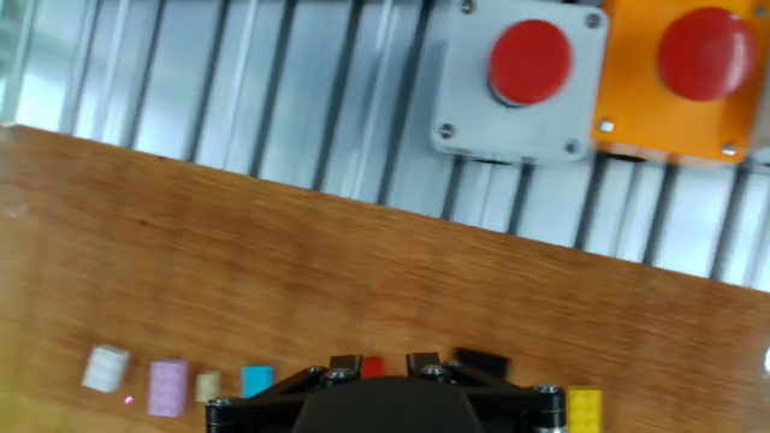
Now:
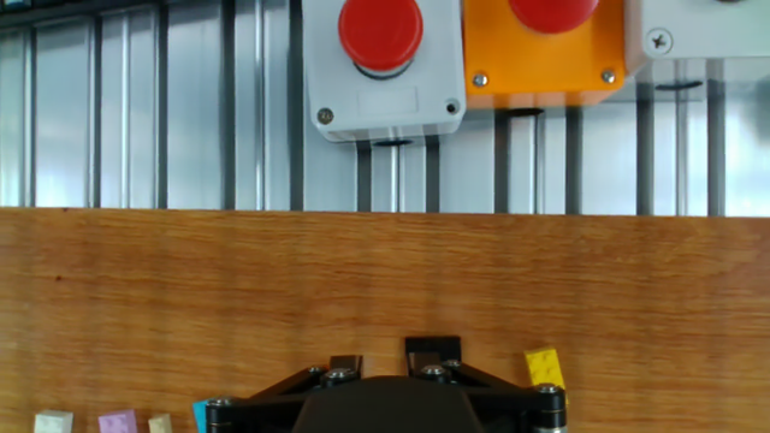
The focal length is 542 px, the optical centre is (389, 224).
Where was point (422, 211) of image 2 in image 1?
[502, 230]
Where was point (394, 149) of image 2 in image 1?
[488, 166]
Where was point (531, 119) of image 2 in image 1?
[629, 165]
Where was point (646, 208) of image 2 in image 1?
[717, 274]
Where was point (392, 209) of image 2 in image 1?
[473, 223]
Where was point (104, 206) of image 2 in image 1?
[199, 162]
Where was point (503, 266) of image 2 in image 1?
[568, 300]
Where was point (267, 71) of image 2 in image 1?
[384, 64]
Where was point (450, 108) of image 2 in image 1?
[569, 148]
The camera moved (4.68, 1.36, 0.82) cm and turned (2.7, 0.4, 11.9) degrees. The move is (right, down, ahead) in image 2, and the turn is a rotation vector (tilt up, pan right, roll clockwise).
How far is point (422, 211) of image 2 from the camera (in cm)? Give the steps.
Same point in image 1: (502, 230)
Lens distortion: small
Without the rotation = (502, 230) rotated by (-2.7, -0.4, -11.9) degrees = (500, 232)
Parallax in x = 500 - 422 = 78 px
Pixels from centre = 500 - 389 = 111 px
Depth = (focal length * move right - pixels from centre * move ahead) / parallax = (542 * 4.68 - 111 * 0.82) / 78 = (2536.56 - 91.02) / 78 = 2445.54 / 78 = 31.4 cm
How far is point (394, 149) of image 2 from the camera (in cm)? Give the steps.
Same point in image 1: (488, 166)
Lens distortion: small
Without the rotation = (488, 166) rotated by (-2.7, -0.4, -11.9) degrees = (472, 173)
Parallax in x = 472 - 394 = 78 px
Pixels from centre = 472 - 389 = 83 px
Depth = (focal length * move right - pixels from centre * move ahead) / parallax = (542 * 4.68 - 83 * 0.82) / 78 = (2536.56 - 68.06) / 78 = 2468.5 / 78 = 31.6 cm
